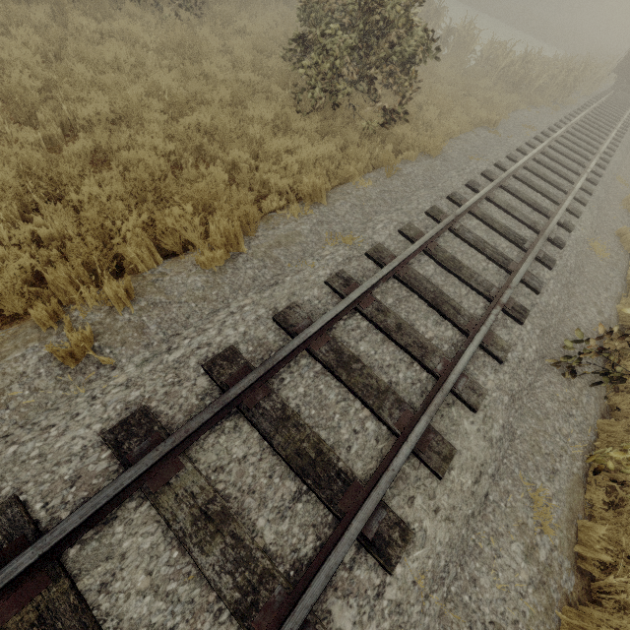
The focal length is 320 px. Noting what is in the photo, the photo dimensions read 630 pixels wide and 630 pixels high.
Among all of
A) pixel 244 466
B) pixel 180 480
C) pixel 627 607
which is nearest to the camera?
pixel 180 480

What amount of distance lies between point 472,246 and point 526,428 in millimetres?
3297

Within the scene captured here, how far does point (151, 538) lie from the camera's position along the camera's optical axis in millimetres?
2385

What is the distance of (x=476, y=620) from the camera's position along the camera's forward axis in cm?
274

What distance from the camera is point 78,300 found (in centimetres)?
361

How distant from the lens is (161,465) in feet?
8.55

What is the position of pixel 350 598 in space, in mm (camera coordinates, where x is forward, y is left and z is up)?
(2486, -284, -2242)

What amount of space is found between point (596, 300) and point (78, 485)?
8456 millimetres

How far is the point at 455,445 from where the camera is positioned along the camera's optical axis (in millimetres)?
3486

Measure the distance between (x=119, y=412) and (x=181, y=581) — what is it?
1415 mm

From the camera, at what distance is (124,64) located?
689 cm

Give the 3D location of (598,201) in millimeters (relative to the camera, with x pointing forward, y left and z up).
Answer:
(9055, -8135, 3268)

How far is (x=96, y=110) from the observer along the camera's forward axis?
6012mm

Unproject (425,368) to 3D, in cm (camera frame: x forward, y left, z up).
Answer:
(395, -139, -67)

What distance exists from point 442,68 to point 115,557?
1874 centimetres

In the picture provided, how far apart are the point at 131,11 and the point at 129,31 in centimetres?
156

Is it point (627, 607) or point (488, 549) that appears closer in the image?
point (488, 549)

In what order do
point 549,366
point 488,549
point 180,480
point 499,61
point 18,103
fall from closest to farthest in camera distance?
point 180,480
point 488,549
point 549,366
point 18,103
point 499,61

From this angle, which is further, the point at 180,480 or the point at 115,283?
the point at 115,283

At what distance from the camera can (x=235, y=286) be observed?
13.6ft

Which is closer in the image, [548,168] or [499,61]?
[548,168]

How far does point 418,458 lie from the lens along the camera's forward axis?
10.7ft
